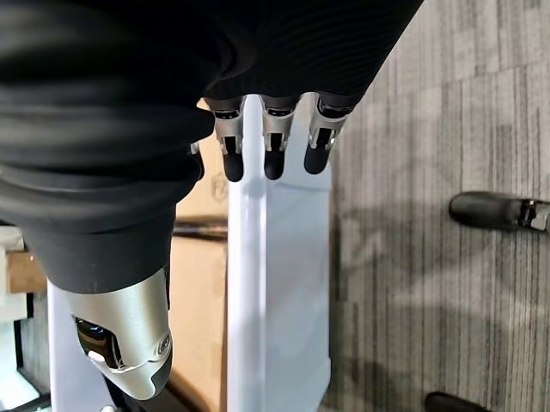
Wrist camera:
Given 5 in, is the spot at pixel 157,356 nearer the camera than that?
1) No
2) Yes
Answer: 2
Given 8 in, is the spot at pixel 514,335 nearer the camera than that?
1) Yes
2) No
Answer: 2
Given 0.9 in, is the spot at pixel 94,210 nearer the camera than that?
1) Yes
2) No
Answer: 2
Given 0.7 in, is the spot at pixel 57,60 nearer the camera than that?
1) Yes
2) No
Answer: 2
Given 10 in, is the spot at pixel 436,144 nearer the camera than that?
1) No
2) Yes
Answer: 1
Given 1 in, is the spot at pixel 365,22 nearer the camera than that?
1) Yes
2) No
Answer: 2
